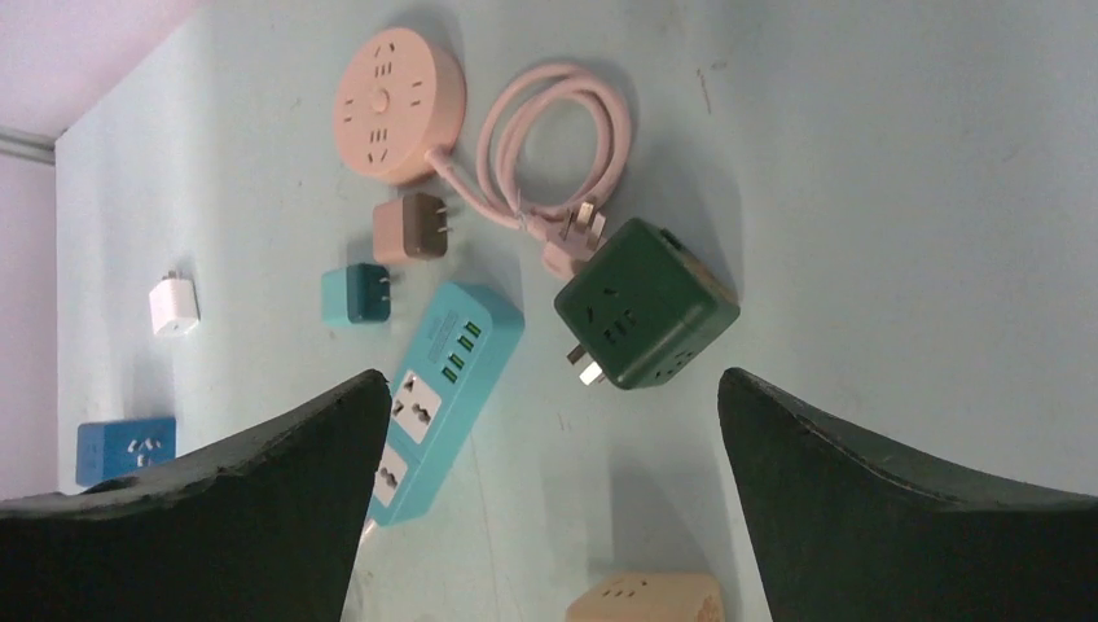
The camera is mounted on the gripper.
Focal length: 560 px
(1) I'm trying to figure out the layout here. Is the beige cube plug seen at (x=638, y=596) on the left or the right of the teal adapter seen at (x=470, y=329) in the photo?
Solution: right
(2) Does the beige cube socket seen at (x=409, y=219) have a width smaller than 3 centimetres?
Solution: no
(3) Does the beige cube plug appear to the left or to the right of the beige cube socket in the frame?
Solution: right
